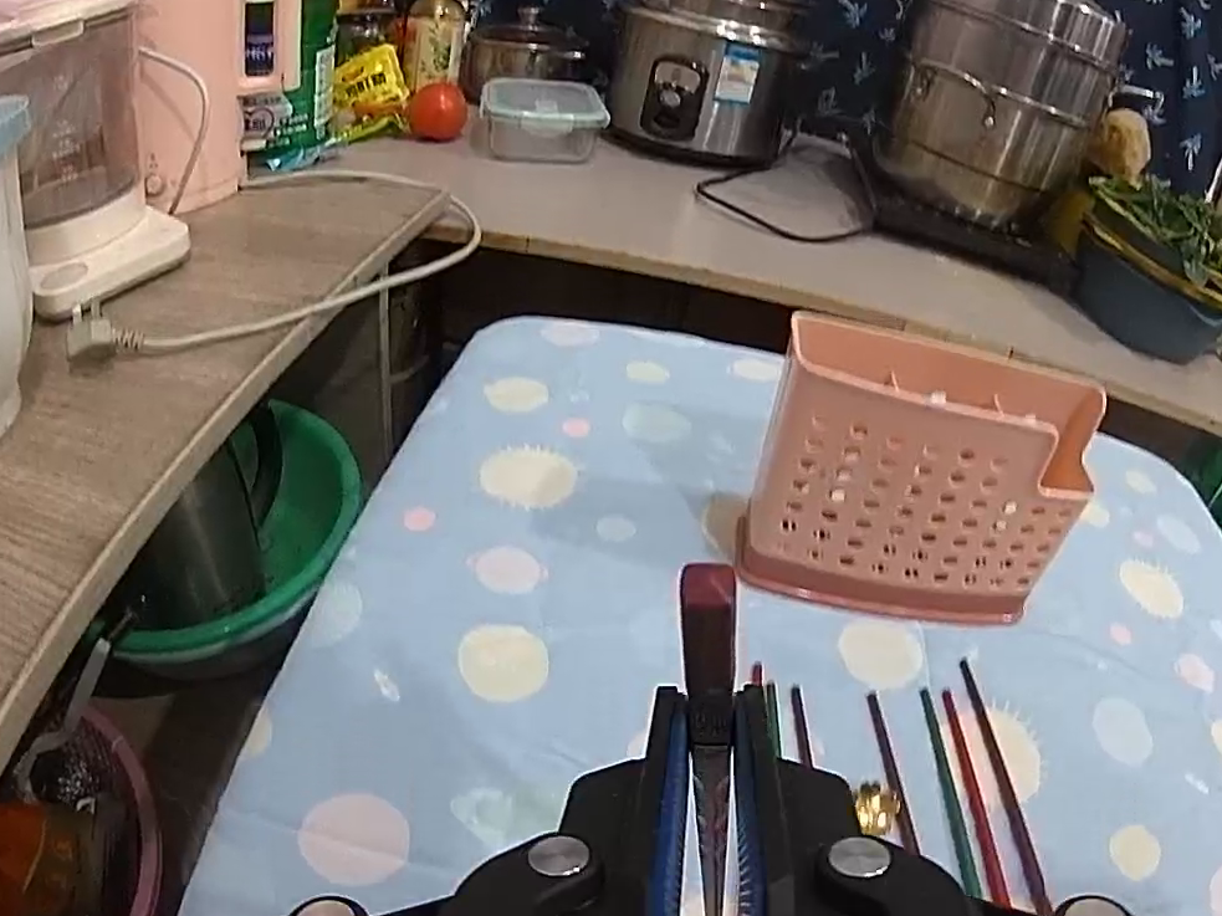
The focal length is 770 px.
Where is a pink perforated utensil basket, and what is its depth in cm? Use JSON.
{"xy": [925, 484], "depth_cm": 37.7}
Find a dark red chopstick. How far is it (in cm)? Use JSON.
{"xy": [1007, 792], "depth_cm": 35.0}
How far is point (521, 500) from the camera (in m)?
0.451
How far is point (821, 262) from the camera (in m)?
0.739
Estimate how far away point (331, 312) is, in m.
0.461
